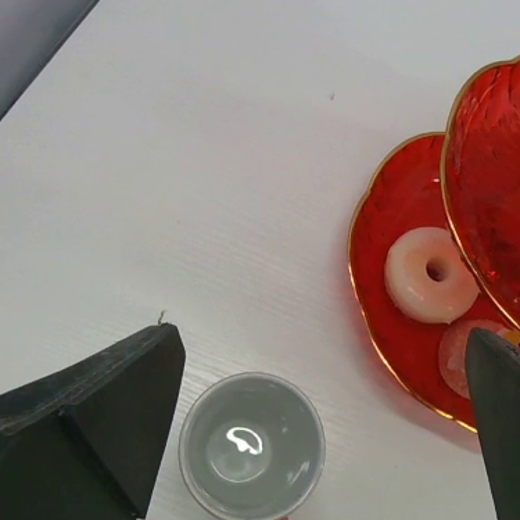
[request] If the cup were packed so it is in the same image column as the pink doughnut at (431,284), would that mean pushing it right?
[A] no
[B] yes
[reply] [B] yes
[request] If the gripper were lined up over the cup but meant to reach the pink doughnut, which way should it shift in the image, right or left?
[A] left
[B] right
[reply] [B] right
